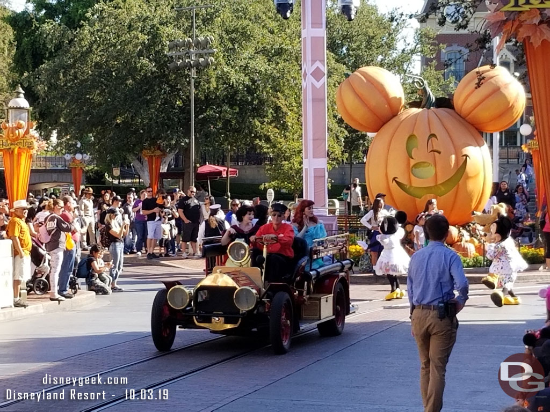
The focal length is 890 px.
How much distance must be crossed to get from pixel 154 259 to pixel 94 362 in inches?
505

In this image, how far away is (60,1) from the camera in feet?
155

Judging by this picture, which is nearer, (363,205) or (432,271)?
(432,271)

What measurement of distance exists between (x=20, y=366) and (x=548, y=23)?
6300 mm

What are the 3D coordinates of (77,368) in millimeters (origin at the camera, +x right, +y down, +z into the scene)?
(-2028, 1674, 9117)

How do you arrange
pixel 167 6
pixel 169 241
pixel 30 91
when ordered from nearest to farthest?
pixel 169 241, pixel 167 6, pixel 30 91

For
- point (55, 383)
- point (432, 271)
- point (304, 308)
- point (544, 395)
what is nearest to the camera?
point (544, 395)

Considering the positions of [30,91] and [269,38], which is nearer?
[269,38]

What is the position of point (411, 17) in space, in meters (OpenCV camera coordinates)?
(1.60, -2.21, 10.41)

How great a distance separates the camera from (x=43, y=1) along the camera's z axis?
47469 millimetres

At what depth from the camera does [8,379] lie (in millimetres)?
8656

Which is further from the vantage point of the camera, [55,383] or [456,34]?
[456,34]

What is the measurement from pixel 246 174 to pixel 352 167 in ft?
21.0

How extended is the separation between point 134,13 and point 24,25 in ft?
53.2

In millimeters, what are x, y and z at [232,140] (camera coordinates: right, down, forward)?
(-1700, -2652, 35781)

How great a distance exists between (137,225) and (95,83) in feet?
39.9

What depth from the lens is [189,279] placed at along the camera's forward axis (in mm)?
17969

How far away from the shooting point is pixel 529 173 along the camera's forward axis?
3212 centimetres

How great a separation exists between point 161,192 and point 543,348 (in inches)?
748

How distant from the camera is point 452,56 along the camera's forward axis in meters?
56.5

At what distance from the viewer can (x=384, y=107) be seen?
20219mm

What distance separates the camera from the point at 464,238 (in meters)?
19.6

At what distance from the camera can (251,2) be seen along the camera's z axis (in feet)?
123
